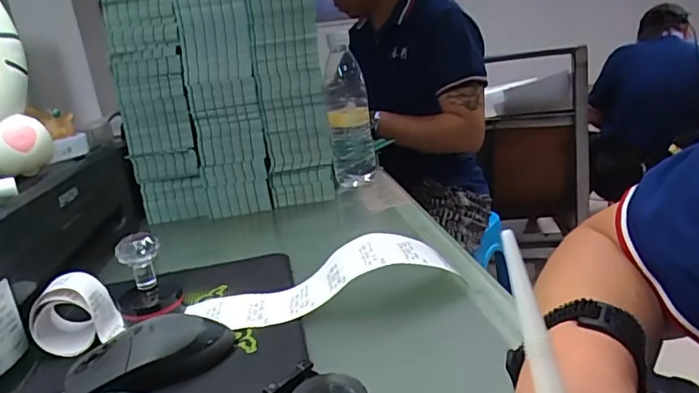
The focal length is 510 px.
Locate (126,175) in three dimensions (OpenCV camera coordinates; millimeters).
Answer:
(-314, -29, 718)

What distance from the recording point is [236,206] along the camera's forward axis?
0.710m

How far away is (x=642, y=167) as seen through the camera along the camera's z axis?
1.709m

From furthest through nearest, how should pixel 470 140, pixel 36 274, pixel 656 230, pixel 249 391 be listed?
1. pixel 470 140
2. pixel 36 274
3. pixel 249 391
4. pixel 656 230

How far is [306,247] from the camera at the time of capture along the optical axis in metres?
0.741

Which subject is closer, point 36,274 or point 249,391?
point 249,391

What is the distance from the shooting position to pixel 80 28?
2.047 metres

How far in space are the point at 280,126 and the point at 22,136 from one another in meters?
0.306

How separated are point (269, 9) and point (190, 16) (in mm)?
105

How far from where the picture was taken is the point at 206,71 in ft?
2.226

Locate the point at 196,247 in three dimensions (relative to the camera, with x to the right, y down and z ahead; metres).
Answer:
(-0.221, 0.074, 0.735)

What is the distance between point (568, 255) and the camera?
357 mm

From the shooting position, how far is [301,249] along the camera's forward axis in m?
0.741

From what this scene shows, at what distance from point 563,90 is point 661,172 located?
1.413 metres

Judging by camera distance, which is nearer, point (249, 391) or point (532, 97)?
point (249, 391)

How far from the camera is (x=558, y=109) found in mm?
1567

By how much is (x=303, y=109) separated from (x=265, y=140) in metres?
0.068

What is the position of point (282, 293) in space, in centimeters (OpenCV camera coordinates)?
(-6.1, 8.8, 46.4)

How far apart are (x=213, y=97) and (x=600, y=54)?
148.8 cm

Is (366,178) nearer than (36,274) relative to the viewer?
No

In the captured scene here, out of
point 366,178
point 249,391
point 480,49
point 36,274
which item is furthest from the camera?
point 480,49

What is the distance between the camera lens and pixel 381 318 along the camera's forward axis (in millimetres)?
414

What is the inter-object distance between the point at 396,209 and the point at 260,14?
1.049 feet
